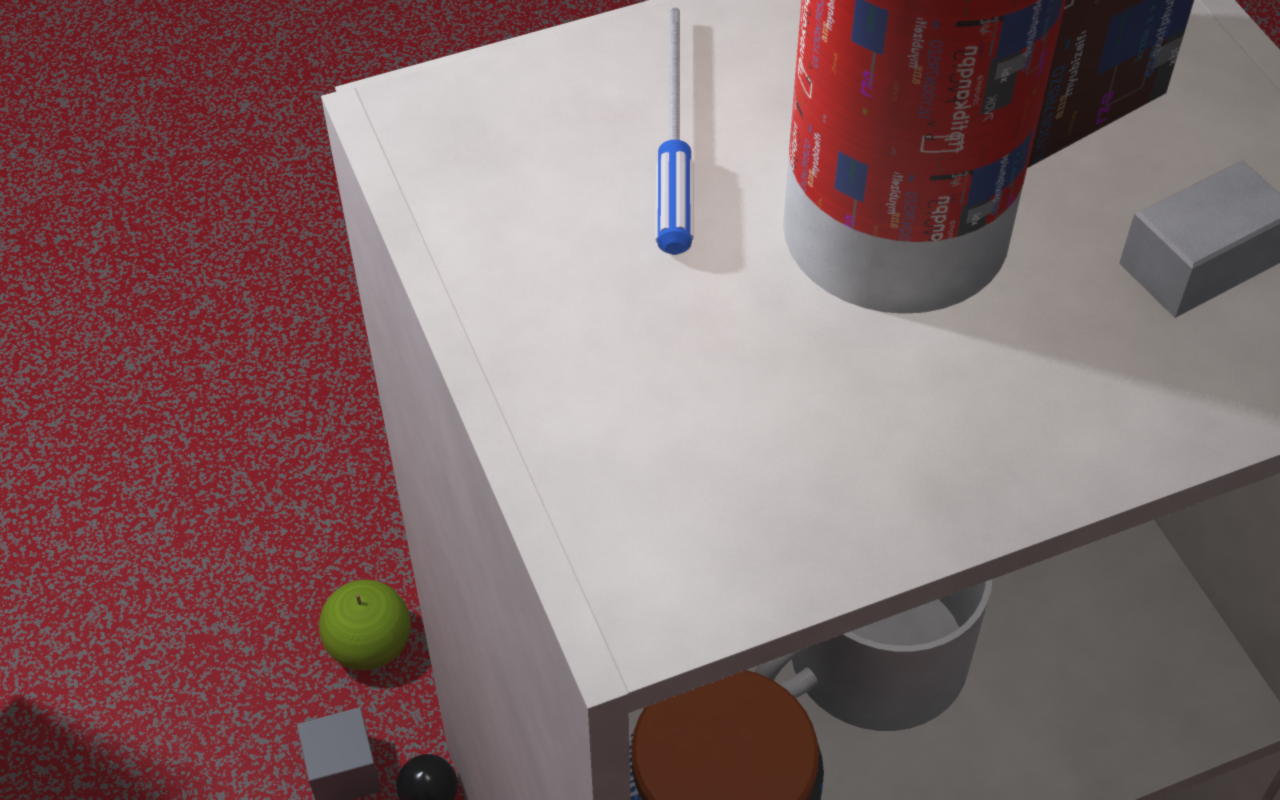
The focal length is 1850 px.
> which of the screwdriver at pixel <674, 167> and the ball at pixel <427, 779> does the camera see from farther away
The ball.
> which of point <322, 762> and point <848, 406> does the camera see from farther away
Point <322, 762>.
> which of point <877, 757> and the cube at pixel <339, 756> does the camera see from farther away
The cube at pixel <339, 756>.
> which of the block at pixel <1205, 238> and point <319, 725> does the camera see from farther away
Point <319, 725>.
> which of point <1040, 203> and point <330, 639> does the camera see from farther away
Point <330, 639>.
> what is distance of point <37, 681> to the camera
50.1 in or so.
